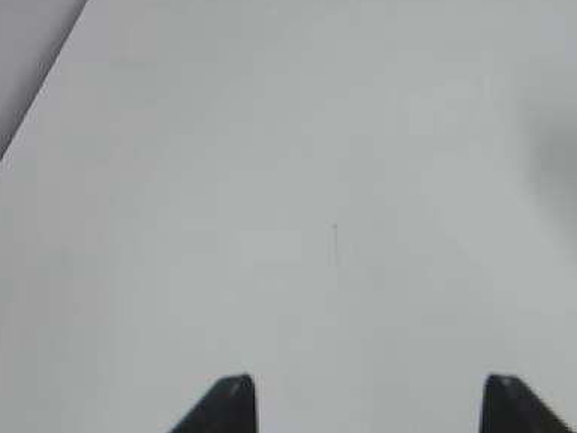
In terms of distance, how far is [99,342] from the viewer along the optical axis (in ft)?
1.408

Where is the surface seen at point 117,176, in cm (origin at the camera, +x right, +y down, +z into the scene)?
(-11.8, -2.8, 52.7)

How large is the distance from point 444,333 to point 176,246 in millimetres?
178

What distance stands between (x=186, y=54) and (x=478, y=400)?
0.386 m

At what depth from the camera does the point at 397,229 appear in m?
0.472

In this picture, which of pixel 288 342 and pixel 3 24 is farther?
pixel 3 24

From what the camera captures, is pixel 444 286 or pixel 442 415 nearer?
pixel 442 415

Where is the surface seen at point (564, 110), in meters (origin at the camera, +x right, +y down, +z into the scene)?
(0.208, -0.080, 0.545)

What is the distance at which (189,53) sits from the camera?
2.067 ft

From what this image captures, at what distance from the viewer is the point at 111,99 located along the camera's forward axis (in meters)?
0.590

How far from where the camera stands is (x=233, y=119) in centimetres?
56.3

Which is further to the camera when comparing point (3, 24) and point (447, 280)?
point (3, 24)

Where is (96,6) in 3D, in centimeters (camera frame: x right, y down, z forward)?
(-17.2, -19.0, 69.3)

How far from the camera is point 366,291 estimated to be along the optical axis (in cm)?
43.8

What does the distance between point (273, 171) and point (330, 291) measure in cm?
11.5

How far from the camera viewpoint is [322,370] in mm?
403

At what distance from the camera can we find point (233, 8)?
0.675 m

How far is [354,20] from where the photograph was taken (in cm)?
64.9

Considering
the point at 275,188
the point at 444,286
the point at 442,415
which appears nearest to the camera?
the point at 442,415

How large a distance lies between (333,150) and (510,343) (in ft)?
0.644

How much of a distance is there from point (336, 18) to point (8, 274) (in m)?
0.351

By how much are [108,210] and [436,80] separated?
0.886 feet

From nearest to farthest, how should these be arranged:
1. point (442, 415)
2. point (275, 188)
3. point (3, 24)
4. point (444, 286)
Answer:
point (442, 415) → point (444, 286) → point (275, 188) → point (3, 24)
